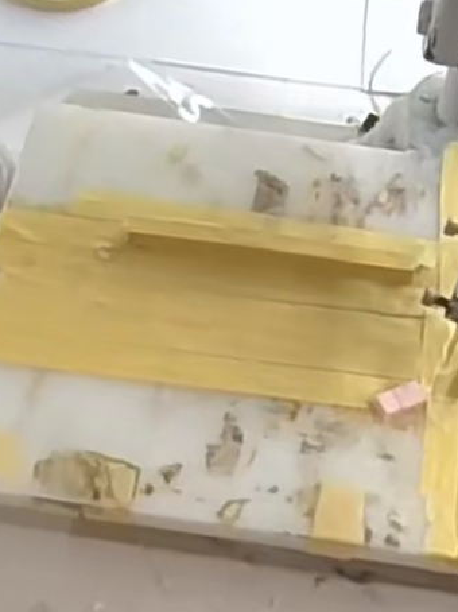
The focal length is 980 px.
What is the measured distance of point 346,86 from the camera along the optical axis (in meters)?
0.579

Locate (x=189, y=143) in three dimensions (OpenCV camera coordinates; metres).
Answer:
(-0.019, -0.080, 0.482)

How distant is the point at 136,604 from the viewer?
1.433 feet

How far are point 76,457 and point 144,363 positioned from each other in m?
0.050

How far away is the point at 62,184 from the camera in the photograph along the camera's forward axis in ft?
1.534

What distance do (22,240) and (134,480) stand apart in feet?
0.411

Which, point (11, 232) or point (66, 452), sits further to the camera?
point (11, 232)

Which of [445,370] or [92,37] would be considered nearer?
[445,370]

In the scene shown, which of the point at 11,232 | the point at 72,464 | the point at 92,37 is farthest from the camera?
the point at 92,37

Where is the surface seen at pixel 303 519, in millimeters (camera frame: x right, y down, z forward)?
(30, 85, 396)

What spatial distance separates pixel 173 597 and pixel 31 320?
0.137 meters

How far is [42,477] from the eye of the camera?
401 mm

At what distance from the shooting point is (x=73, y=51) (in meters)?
0.583

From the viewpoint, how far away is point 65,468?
403mm

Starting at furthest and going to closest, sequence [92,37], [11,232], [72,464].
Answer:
[92,37] → [11,232] → [72,464]

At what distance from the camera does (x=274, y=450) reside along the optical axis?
1.339ft

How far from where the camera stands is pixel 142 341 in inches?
16.98

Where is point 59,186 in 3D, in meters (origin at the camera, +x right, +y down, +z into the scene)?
(-0.080, -0.056, 0.467)

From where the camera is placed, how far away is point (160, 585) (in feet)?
1.448

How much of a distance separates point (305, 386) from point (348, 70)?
0.243 m

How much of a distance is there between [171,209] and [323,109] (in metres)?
0.154

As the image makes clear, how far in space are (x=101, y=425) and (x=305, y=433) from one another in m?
0.085
